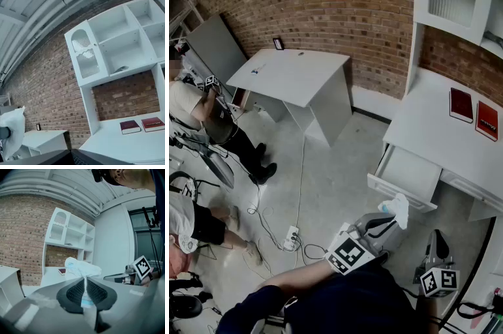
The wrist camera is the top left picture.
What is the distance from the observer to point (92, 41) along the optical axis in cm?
85.4

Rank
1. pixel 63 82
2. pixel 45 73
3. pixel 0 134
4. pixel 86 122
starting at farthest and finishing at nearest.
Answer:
pixel 45 73 > pixel 63 82 > pixel 86 122 > pixel 0 134

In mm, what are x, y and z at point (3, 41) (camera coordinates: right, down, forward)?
(-1758, -1082, 1622)

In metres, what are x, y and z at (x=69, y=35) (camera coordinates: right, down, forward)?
(-0.136, -0.539, 0.988)

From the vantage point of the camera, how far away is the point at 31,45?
1823mm

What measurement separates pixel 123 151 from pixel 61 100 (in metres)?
1.141

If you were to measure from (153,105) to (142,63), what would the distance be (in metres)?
0.448

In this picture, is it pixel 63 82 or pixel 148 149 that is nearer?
pixel 148 149

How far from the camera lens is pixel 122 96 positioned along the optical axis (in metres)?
0.981

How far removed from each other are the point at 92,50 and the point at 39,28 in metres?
1.202

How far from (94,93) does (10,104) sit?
9.534ft

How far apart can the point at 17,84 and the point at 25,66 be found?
26.01 inches

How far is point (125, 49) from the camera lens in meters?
0.950

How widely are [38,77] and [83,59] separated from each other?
121.6cm

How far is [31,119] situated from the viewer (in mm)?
1753

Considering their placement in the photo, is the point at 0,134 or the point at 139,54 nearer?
the point at 0,134

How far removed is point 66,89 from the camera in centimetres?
134.2

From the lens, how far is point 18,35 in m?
1.397

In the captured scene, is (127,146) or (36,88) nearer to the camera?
(127,146)

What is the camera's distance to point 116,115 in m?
0.984

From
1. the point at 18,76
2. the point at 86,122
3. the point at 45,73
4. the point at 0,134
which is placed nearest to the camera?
the point at 0,134

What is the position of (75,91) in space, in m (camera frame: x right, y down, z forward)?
(-0.104, 0.119, 1.270)

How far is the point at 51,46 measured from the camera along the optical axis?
1.568 m
